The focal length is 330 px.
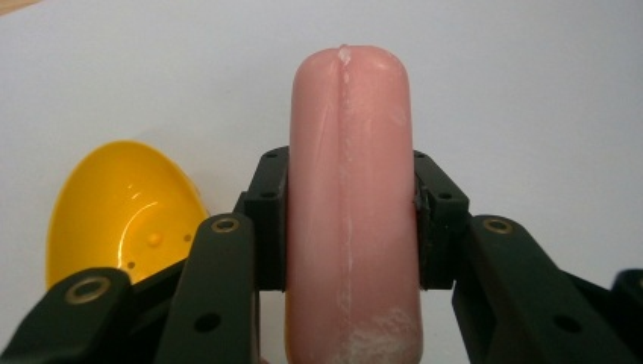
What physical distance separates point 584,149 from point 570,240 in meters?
0.073

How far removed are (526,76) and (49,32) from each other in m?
0.378

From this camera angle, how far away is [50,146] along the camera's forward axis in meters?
0.222

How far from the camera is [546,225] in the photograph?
22.0 centimetres

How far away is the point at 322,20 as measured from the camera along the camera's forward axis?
275mm

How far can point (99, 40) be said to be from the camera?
0.255 meters

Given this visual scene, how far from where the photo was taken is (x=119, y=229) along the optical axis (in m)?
0.175

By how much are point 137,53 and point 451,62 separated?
247 millimetres

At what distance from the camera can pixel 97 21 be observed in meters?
0.261

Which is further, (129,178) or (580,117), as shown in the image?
(580,117)

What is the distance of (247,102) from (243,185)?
0.215 ft

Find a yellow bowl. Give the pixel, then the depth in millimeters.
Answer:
[122, 213], 174 millimeters

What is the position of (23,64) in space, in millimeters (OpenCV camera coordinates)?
(-221, -87, 242)

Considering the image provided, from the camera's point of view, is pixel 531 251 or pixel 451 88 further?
pixel 451 88

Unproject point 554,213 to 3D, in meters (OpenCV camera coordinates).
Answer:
(0.159, 0.021, 0.224)

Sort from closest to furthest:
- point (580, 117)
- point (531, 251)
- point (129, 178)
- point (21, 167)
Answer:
1. point (531, 251)
2. point (129, 178)
3. point (21, 167)
4. point (580, 117)

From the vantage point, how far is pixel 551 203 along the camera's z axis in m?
0.226

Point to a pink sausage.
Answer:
(352, 205)

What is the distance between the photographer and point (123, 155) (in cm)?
16.8
